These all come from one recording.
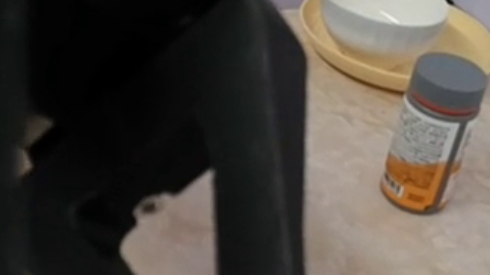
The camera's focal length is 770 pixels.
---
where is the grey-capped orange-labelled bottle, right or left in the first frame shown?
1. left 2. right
2
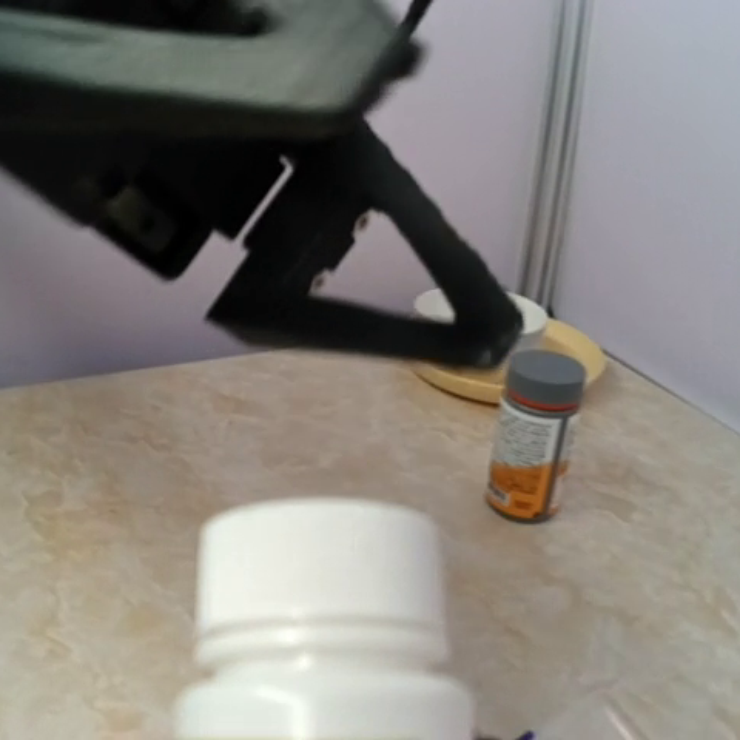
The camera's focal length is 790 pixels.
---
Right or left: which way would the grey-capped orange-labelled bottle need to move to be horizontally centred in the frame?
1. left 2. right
1
